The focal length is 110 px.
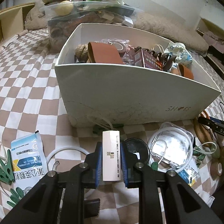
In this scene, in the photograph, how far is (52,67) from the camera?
0.25 meters

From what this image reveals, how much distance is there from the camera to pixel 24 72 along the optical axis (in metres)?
0.22

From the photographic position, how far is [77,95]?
106mm

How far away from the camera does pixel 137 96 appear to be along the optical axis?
0.12m

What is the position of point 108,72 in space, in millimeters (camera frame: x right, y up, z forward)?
(-3, 35, 87)

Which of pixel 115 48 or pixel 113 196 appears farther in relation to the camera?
pixel 115 48

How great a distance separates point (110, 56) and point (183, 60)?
0.710ft

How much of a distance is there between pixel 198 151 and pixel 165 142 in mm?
98

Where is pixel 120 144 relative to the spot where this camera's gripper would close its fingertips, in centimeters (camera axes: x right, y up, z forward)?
(1.1, 0.7, -1.7)

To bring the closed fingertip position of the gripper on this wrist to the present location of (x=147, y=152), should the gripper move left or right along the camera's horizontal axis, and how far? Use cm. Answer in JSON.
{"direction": "right", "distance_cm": 5.6}

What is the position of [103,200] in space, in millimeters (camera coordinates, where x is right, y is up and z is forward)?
(-12, -117, 103)

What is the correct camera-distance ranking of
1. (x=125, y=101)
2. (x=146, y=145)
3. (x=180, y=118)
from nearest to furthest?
(x=125, y=101), (x=146, y=145), (x=180, y=118)

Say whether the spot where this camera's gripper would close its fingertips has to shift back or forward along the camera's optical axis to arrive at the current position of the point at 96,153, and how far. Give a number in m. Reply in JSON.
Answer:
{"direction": "back", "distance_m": 0.034}

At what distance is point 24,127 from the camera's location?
13.6 cm

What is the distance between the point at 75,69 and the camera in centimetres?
8.0

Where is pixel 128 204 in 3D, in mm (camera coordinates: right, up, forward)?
(23, -127, 104)

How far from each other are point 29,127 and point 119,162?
0.16 meters

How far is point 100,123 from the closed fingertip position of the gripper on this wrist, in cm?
4.3

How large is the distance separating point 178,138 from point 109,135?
0.435 ft

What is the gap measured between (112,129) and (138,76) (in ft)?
0.31

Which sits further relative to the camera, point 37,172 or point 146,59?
point 146,59

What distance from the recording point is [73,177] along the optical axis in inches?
2.35

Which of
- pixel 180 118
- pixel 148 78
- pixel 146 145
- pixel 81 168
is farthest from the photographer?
pixel 180 118

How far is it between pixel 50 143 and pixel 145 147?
14.4 cm

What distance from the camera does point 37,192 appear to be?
4.0 cm

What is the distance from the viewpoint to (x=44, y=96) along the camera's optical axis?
18.6cm

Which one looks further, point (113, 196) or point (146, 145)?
point (146, 145)
